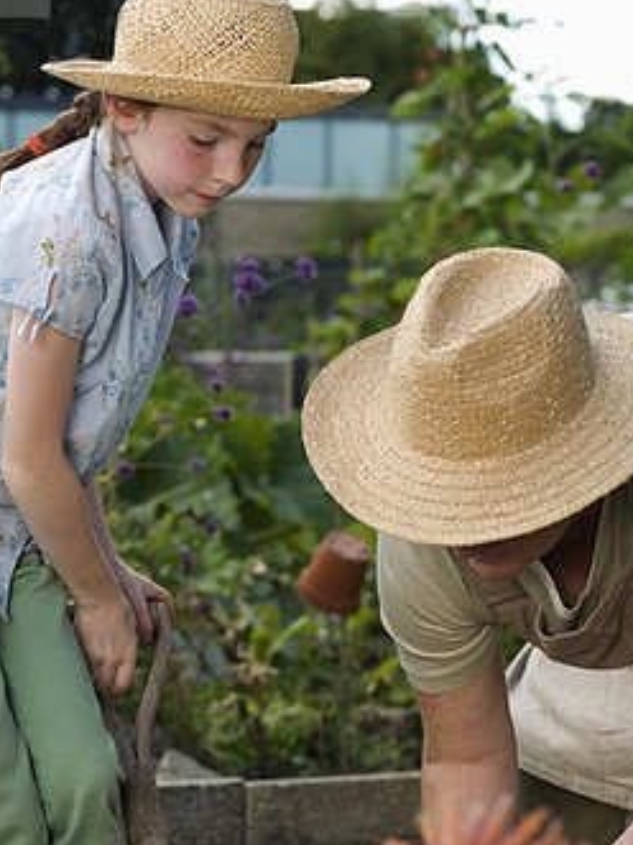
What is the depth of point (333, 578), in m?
4.270
